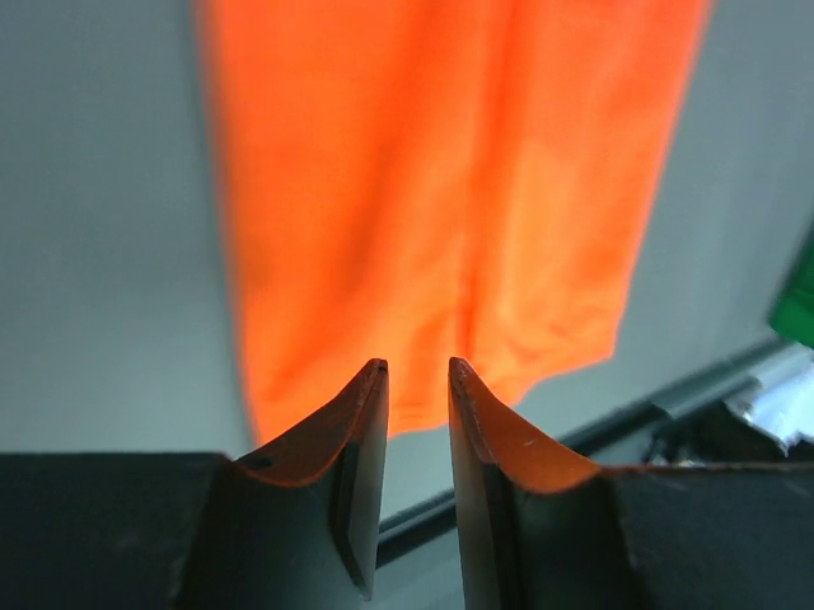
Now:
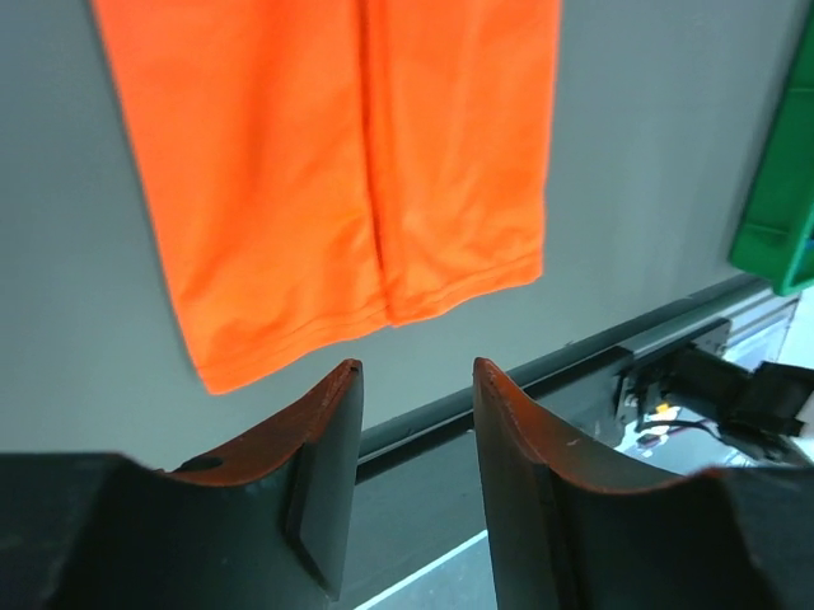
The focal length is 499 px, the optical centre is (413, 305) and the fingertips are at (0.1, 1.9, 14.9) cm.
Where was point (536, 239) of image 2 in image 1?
[613, 318]
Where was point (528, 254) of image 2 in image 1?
[602, 332]
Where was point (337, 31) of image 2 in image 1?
[470, 108]
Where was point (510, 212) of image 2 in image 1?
[593, 291]
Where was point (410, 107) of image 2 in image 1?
[524, 186]
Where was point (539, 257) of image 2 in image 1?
[613, 336]
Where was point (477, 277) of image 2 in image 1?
[551, 356]
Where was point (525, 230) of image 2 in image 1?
[604, 309]
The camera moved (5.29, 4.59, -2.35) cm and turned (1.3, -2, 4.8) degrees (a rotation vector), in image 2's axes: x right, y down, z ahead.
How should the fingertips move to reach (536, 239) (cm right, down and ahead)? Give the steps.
Same point in image 1: (613, 318)
Lens distortion: small
With the camera's turn undone = (613, 318) rotated by (-1.3, 2, -4.8) degrees = (634, 312)
Parallax in x = 634 - 536 = 98 px
Pixels from centre = 634 - 413 = 221 px
Depth = (focal length * move right - pixels from centre * move ahead) / parallax = (499 * 5.29 - 221 * (-2.35)) / 98 = (2639.71 - (-519.35)) / 98 = 3159.06 / 98 = 32.2 cm
Right of the camera = (x - centre x) * depth / focal length = (536 - 413) * 32.2 / 499 = 7.9 cm
Down from the camera = (y - centre y) * depth / focal length = (239 - 305) * 32.2 / 499 = -4.3 cm
Offset = (right, down, depth) - fingertips = (7.9, -4.3, 32.2) - (0.1, 1.9, 14.9) = (7.8, -6.2, 17.3) cm
Is that point where the fingertips would close? no
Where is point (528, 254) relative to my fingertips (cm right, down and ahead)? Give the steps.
Same point in image 1: (602, 332)
Lens distortion: small
With the camera's turn undone = (602, 332) rotated by (-1.3, 2, -4.8) degrees = (625, 327)
Parallax in x = 625 - 528 = 97 px
Pixels from centre = 625 - 413 = 212 px
Depth = (focal length * move right - pixels from centre * move ahead) / parallax = (499 * 5.29 - 212 * (-2.35)) / 97 = (2639.71 - (-498.2)) / 97 = 3137.91 / 97 = 32.3 cm
Right of the camera = (x - centre x) * depth / focal length = (528 - 413) * 32.3 / 499 = 7.4 cm
Down from the camera = (y - centre y) * depth / focal length = (254 - 305) * 32.3 / 499 = -3.3 cm
Offset = (right, down, depth) - fingertips = (7.4, -3.3, 32.3) - (0.1, 1.9, 14.9) = (7.3, -5.2, 17.4) cm
Is that point where the fingertips would close? no
